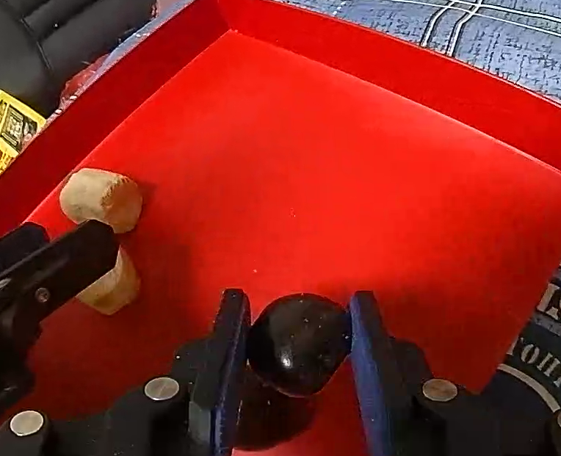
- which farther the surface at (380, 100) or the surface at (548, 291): the surface at (380, 100)
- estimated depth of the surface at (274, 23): 23 centimetres
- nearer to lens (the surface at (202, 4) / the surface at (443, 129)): the surface at (443, 129)
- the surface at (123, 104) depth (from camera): 24 centimetres
